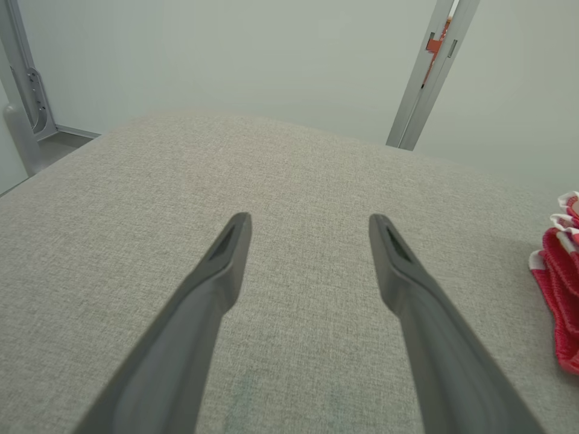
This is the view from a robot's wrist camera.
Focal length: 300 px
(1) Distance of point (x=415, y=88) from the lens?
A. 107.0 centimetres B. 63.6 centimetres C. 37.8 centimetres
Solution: B. 63.6 centimetres
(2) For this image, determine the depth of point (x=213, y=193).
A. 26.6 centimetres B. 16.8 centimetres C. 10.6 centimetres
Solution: A. 26.6 centimetres
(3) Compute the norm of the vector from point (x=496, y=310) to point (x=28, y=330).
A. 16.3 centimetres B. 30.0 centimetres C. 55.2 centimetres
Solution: B. 30.0 centimetres
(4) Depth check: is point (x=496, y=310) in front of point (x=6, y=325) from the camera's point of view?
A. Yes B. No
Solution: B. No
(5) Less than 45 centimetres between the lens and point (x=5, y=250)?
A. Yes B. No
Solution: A. Yes
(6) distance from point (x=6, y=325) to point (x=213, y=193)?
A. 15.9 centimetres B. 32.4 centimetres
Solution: A. 15.9 centimetres
